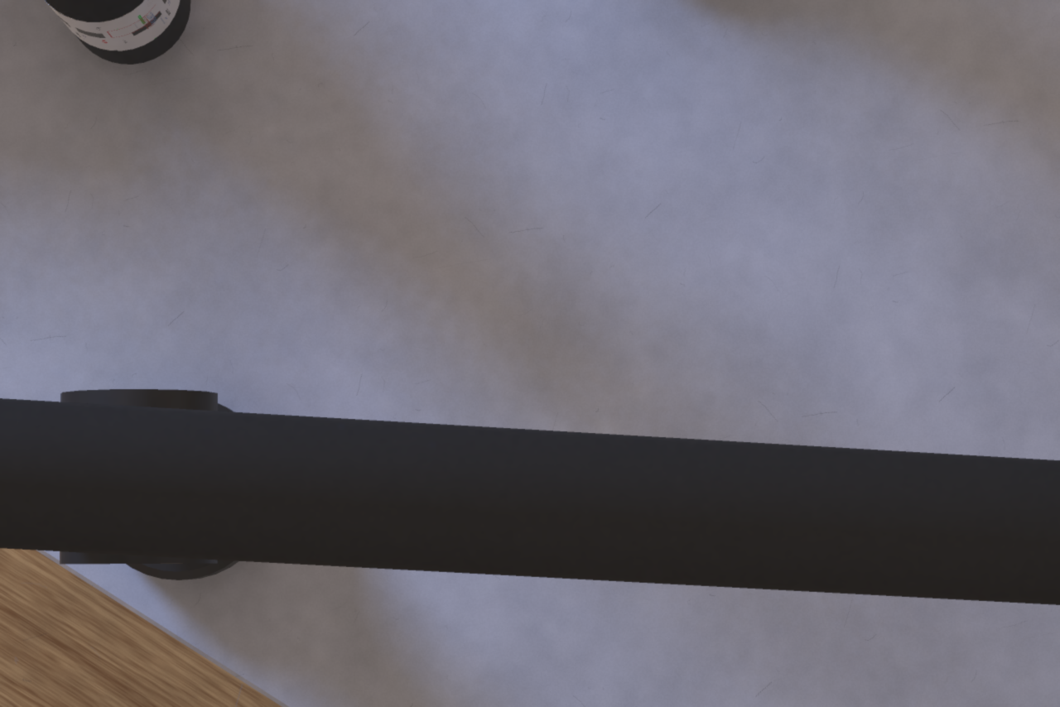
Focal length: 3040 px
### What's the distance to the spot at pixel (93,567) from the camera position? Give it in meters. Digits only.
1.46

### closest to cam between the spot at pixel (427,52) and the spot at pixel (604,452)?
spot at pixel (604,452)

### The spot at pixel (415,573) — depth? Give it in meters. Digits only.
1.46

